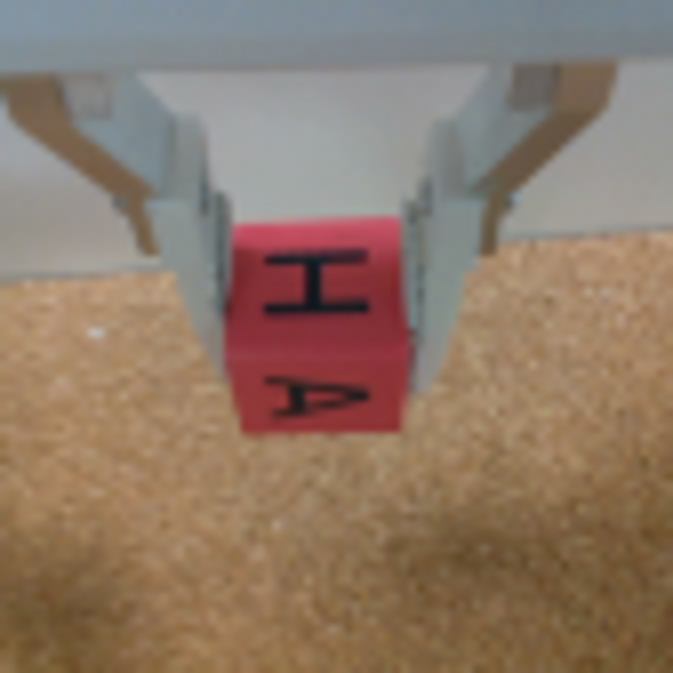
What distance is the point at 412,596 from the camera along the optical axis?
0.262m

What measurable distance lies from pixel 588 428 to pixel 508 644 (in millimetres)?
84

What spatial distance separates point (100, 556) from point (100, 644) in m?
0.030

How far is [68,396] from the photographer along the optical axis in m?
0.330

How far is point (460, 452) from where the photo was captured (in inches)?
11.63

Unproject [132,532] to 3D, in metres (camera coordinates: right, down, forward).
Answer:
(-0.072, 0.066, 0.287)

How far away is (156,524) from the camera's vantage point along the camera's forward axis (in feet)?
0.946

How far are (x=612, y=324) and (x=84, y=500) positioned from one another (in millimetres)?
207

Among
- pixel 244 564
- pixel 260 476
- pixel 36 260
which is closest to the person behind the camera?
pixel 244 564

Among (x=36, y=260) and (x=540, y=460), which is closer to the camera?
(x=540, y=460)

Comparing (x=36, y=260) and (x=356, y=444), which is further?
(x=36, y=260)

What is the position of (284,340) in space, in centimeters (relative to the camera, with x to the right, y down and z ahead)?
(-1.2, 0.1, 17.1)

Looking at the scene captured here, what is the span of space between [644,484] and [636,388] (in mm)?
41

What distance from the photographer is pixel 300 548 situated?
0.277 m

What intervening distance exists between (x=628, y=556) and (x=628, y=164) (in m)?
0.169

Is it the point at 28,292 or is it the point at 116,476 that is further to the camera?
the point at 28,292

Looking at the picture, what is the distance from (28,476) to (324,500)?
0.109 m

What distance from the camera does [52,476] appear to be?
1.001 ft

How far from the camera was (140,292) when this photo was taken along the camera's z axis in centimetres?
36.4

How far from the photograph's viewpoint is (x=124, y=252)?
36.8cm

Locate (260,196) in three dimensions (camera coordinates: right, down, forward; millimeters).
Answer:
(-35, -58, 346)

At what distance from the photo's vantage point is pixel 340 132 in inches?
12.86

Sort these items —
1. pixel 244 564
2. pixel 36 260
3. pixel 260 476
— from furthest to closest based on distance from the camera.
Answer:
pixel 36 260, pixel 260 476, pixel 244 564
